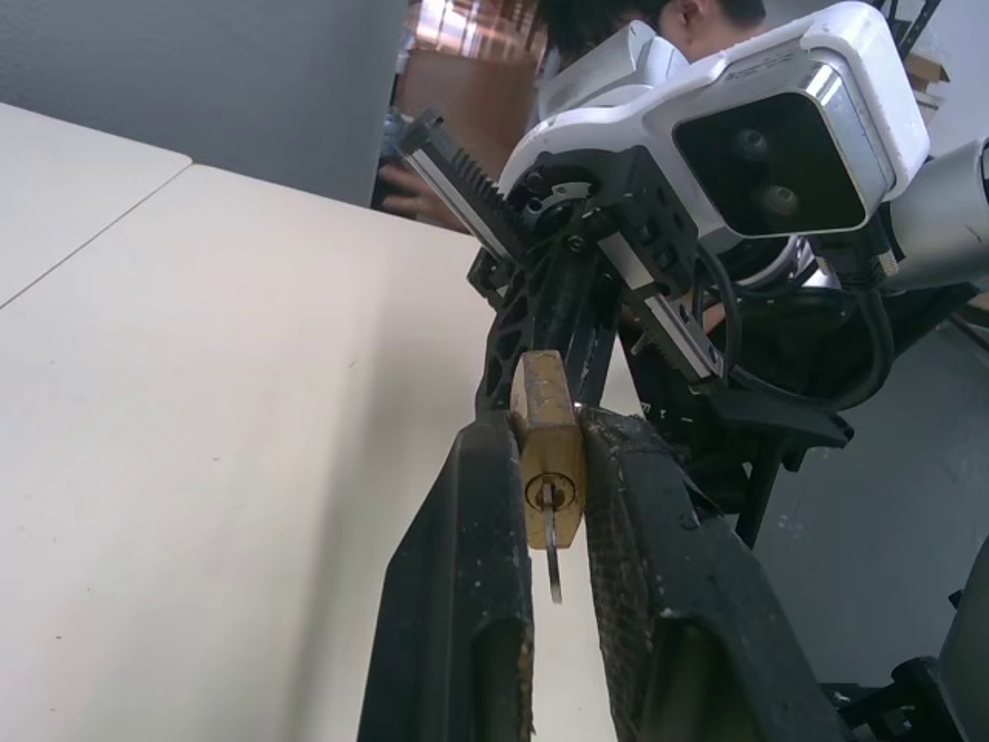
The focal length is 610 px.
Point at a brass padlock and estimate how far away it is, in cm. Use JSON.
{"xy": [546, 449], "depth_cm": 9.5}
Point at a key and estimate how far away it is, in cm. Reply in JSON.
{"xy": [552, 546], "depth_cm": 9.9}
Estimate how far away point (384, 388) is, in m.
0.341
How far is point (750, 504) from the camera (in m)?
0.903
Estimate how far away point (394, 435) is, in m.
0.314
